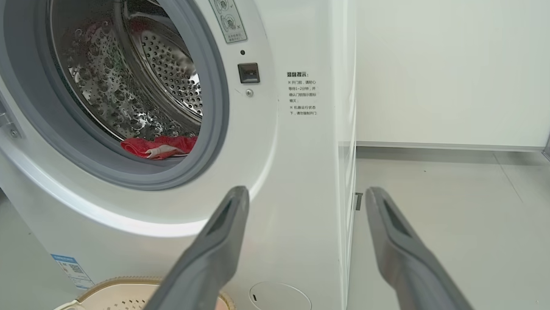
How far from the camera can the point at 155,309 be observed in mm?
65

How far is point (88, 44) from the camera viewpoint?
0.660m

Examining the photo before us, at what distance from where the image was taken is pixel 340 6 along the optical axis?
288 millimetres

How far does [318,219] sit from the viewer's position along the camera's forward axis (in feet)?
1.267

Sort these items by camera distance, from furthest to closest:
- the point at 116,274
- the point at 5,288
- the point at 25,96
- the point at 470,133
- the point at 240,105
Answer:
the point at 470,133 → the point at 5,288 → the point at 116,274 → the point at 25,96 → the point at 240,105

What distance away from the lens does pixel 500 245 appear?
633mm

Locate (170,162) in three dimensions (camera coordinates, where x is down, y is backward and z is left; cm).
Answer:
(1.2, -48.2, 16.2)

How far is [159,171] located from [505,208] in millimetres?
835

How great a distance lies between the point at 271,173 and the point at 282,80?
0.369 ft

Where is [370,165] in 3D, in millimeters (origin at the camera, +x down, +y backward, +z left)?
(31, -1009, -323)

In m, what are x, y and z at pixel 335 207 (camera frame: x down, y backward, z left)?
(0.065, -0.371, -0.077)

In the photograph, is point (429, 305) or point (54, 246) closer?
point (429, 305)

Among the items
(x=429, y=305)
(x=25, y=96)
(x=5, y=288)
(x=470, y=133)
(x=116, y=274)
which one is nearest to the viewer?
(x=429, y=305)

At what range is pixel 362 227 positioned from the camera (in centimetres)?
74.1

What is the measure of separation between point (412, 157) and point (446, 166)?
11.2 cm

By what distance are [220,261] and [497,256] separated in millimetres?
756

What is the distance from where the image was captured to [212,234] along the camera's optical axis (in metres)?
0.088

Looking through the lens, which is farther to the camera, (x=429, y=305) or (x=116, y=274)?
(x=116, y=274)

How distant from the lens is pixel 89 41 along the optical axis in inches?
26.15

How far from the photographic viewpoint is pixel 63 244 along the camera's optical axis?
56.2cm

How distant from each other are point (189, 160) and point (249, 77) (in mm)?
143

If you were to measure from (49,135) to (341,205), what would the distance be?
1.412 feet

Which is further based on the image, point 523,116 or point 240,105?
point 523,116
